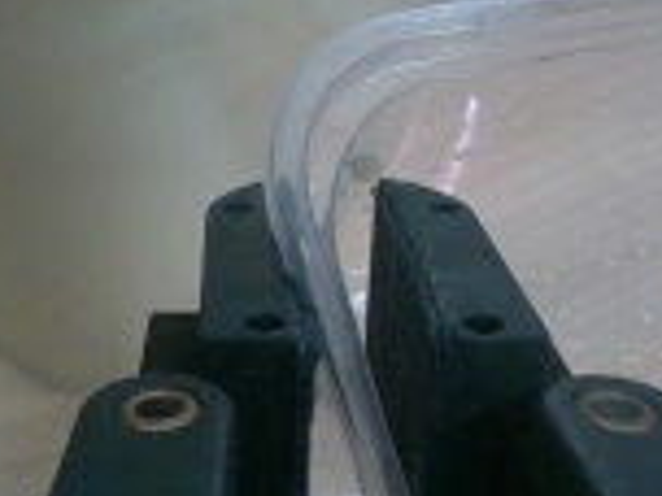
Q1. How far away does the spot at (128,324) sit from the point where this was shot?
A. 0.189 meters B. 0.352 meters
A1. A

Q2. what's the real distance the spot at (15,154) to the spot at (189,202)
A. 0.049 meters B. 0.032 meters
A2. B

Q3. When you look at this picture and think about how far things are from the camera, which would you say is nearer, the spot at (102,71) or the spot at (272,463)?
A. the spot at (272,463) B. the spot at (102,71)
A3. A

